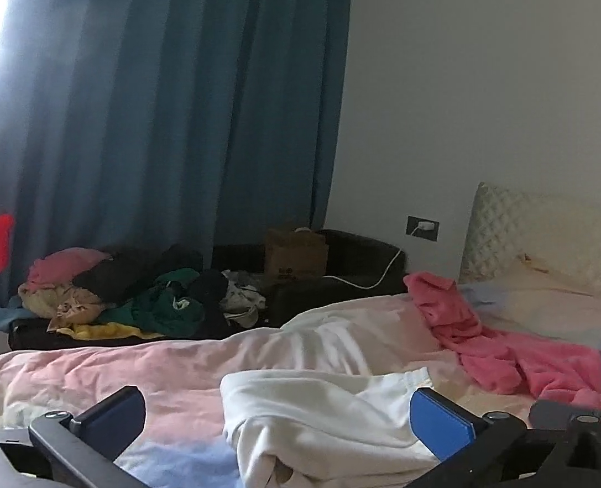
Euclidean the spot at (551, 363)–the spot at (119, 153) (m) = 1.74
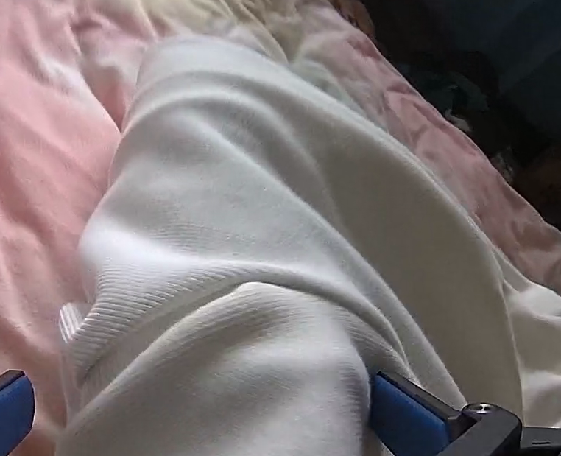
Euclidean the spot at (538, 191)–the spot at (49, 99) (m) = 1.55
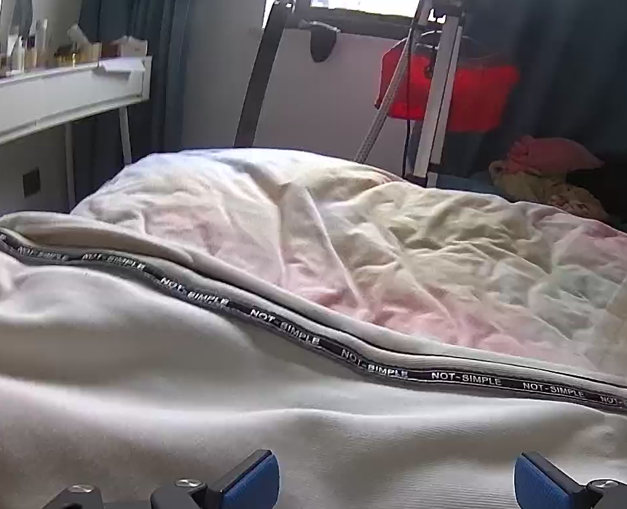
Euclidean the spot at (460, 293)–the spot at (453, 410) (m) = 0.20
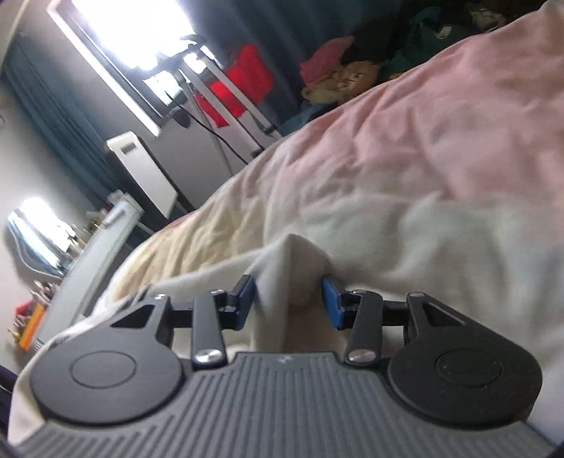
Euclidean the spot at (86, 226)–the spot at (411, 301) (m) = 2.26
